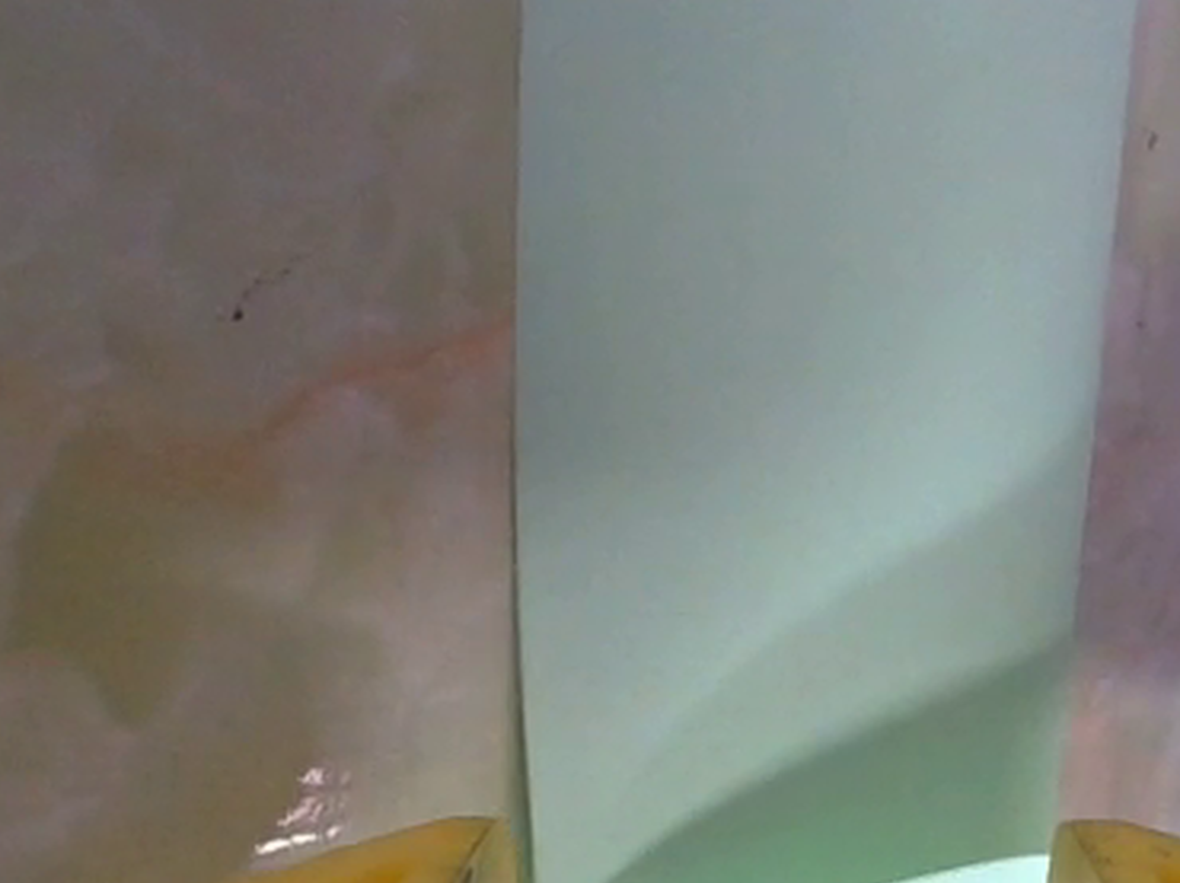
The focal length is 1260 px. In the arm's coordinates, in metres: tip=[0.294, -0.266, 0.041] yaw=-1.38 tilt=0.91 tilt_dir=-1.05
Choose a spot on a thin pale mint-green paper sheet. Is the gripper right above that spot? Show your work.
Thin pale mint-green paper sheet: at (824, 109)
Spot straight below the gripper: (535, 687)
Error right in the image ≈ 0.037 m
Error up in the image ≈ 0.050 m
Image right, in the arm's axes = (cos(yaw), sin(yaw)) = (cos(-1.38), sin(-1.38)) = (0.190, -0.982)
Image up, in the arm's axes = (-sin(yaw), cos(yaw)) = (0.982, 0.190)
Move = error right × image right + error up × image up = 0.037 × (0.190, -0.982) + 0.050 × (0.982, 0.190) = (0.056, -0.027) m
New position = tip + move = (0.294, -0.266) + (0.056, -0.027) = (0.350, -0.293) m
Length of the move = √(0.056² + (-0.027)²) = 0.062 m
Lined up (within 0.02 m)? 0.062 ≥ 0.02, so no
